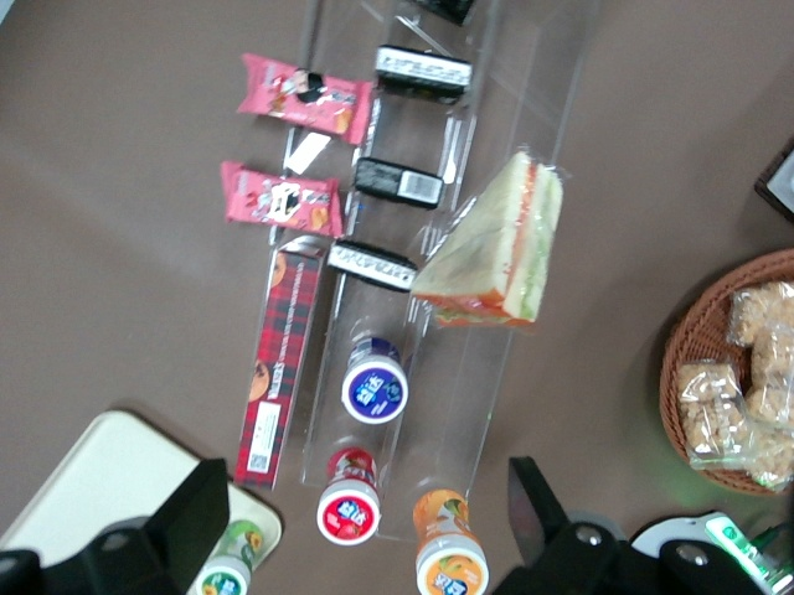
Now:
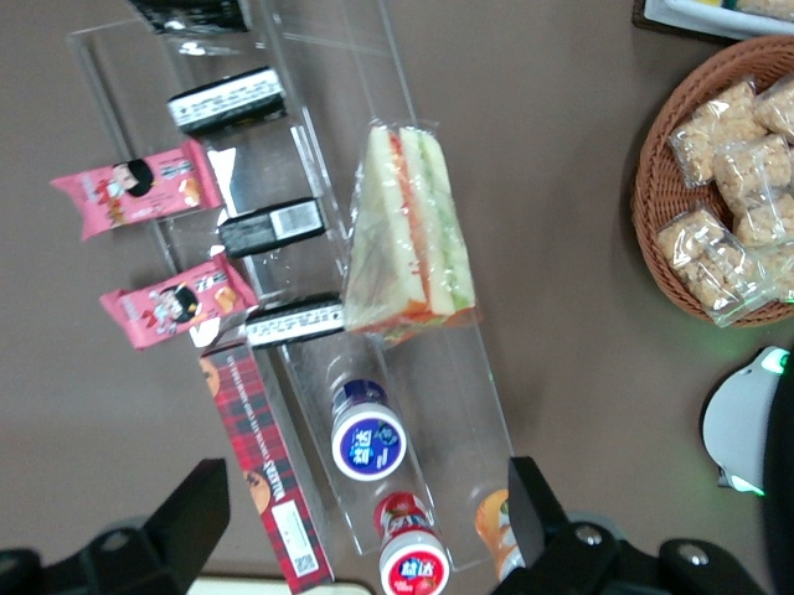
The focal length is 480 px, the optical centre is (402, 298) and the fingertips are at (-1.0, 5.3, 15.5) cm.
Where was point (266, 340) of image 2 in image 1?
[342, 265]
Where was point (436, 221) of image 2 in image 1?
[535, 245]
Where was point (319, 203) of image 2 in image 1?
[444, 185]
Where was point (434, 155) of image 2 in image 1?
[555, 198]
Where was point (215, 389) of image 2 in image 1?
[275, 282]
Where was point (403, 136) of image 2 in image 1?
[540, 171]
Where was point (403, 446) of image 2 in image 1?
[400, 408]
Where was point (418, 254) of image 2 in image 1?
[513, 261]
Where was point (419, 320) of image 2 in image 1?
[481, 312]
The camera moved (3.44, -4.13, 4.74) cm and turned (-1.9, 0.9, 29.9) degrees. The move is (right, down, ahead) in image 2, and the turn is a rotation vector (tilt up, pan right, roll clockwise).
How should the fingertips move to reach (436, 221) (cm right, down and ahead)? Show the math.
Match in image 1: (535, 245)
Lens distortion: small
Corrected for the turn = (535, 245) rotated by (1.9, -0.9, -29.9) degrees = (480, 172)
Parallax in y = 172 - 221 = -49 px
Pixels from centre = 172 - 298 = -126 px
Depth = (focal length × move down - pixels from centre × move ahead) / parallax = (480 × (-4.13) - (-126) × 4.74) / (-49) = (-1982.4 - (-597.24)) / (-49) = -1385.16 / (-49) = 28.3 cm
Right of the camera = (x - centre x) × depth / focal length = (436 - 402) × 28.3 / 480 = 2.0 cm
Down from the camera = (y - centre y) × depth / focal length = (221 - 298) × 28.3 / 480 = -4.5 cm
From the fingertips = (right, down, depth) - fingertips = (2.0, -4.5, 28.3) - (-1.0, 5.3, 15.5) = (3.0, -9.8, 12.8) cm
Between the fingers? no
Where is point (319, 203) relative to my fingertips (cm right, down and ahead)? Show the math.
Match in image 1: (444, 185)
Lens distortion: small
Corrected for the turn = (444, 185) rotated by (1.9, -0.9, -29.9) degrees = (371, 165)
Parallax in x = 371 - 319 = 52 px
Pixels from centre = 371 - 402 = -31 px
Depth = (focal length × move right - pixels from centre × move ahead) / parallax = (480 × 3.44 - (-31) × 4.74) / 52 = (1651.2 - (-146.94)) / 52 = 1798.14 / 52 = 34.6 cm
Right of the camera = (x - centre x) × depth / focal length = (319 - 402) × 34.6 / 480 = -6.0 cm
Down from the camera = (y - centre y) × depth / focal length = (203 - 298) × 34.6 / 480 = -6.8 cm
From the fingertips = (right, down, depth) - fingertips = (-6.0, -6.8, 34.6) - (-1.0, 5.3, 15.5) = (-5.0, -12.1, 19.1) cm
Between the fingers? no
